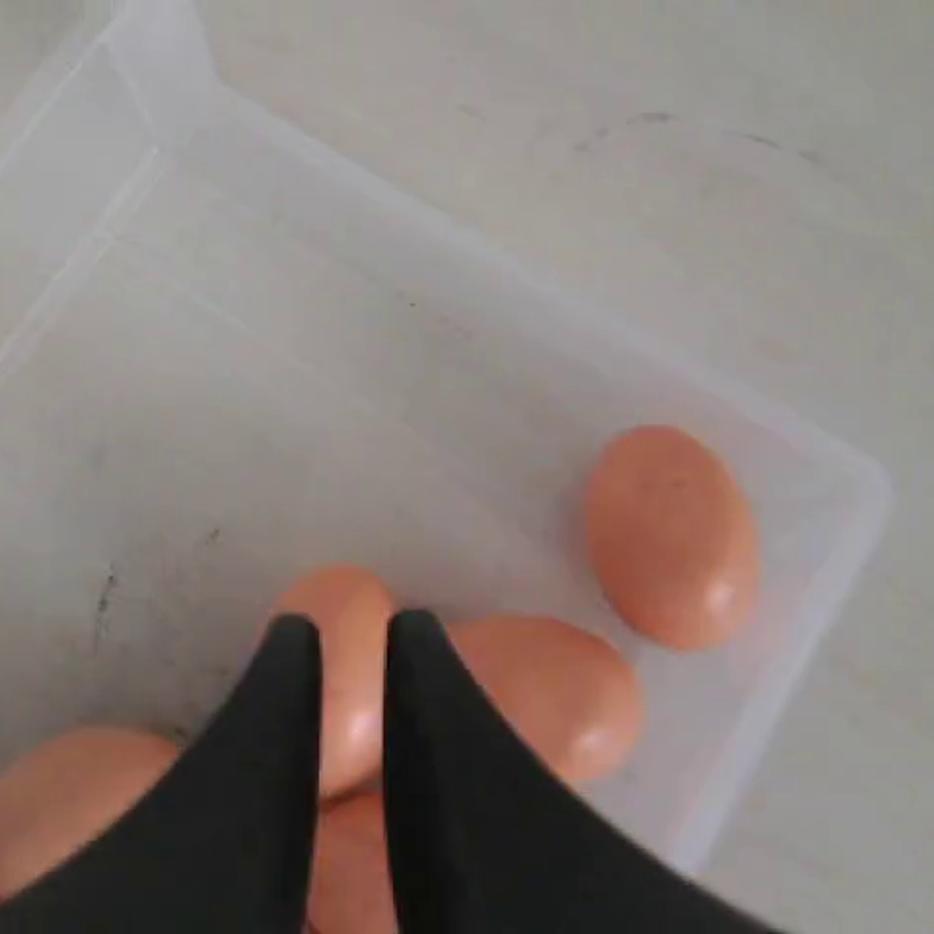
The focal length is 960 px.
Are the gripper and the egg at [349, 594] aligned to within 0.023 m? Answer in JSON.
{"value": false}
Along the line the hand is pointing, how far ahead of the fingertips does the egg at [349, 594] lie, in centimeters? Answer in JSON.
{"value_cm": 11.9}
